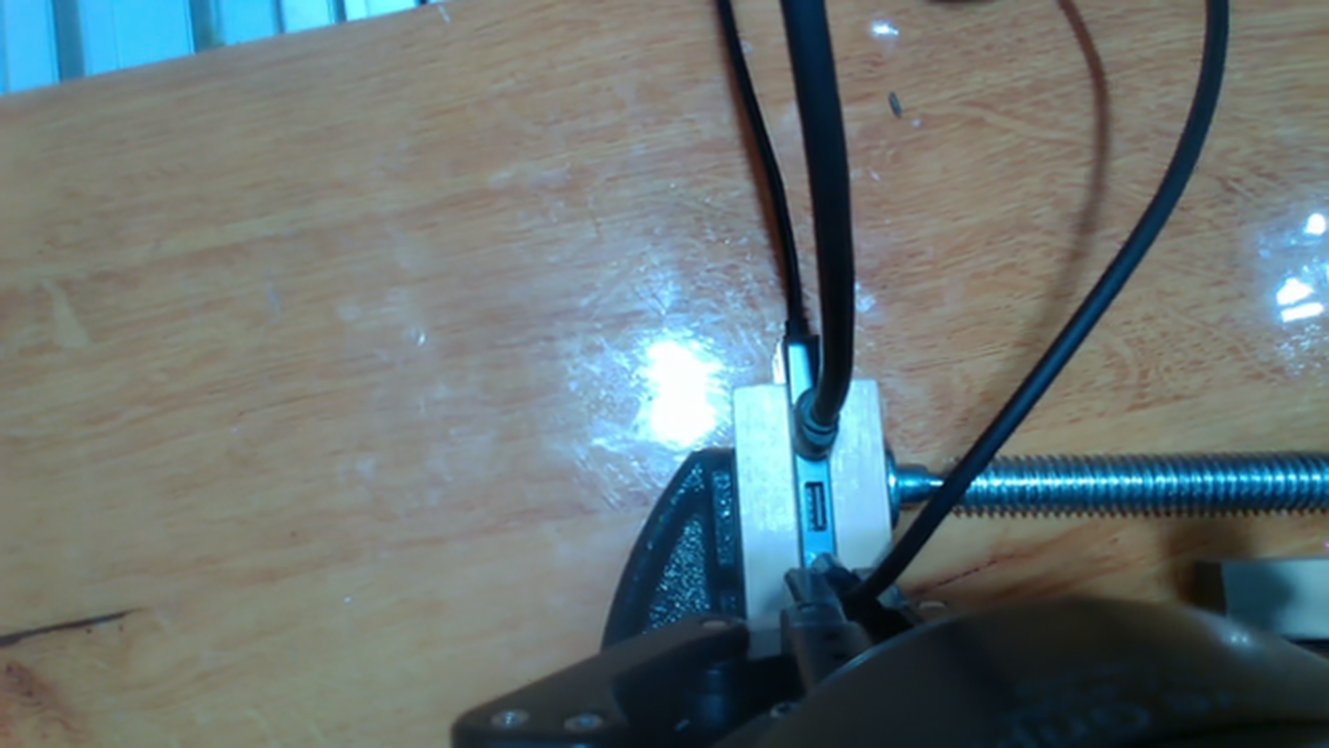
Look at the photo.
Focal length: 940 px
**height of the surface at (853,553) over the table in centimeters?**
2.7 cm

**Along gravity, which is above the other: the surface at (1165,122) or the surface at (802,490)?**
the surface at (802,490)

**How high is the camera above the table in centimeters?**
27.1 cm

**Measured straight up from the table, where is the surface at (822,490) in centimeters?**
2.8 cm

